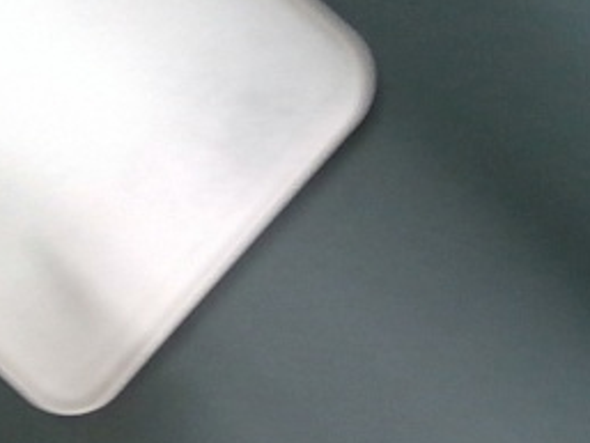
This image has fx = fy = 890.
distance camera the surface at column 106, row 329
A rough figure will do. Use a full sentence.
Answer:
The surface at column 106, row 329 appears at a camera distance of 50 cm.
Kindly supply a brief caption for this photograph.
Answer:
Pale rounded object on a dark surface
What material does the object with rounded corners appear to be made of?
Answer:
Possibly smooth plastic or metal
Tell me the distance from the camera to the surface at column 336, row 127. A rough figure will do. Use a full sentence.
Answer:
The surface at column 336, row 127 is at a depth of 49 cm.
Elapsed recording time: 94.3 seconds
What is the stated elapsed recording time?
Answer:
The stated elapsed recording time is 94.3 seconds.
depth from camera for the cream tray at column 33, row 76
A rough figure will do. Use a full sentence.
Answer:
Along the camera's viewing axis, the cream tray at column 33, row 76 is 50 cm out.
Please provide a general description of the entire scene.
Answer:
A pale, smooth object with rounded corners extends into view from the upper left, set at a diagonal. It rests against a plain, dark grey-green surface that fills the remainder of the view. The image is somewhat blurry, and no other distinct objects are visible.
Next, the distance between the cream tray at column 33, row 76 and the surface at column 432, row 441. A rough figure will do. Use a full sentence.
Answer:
A string stretched from the cream tray at column 33, row 76 to the surface at column 432, row 441 would measure 30 cm.
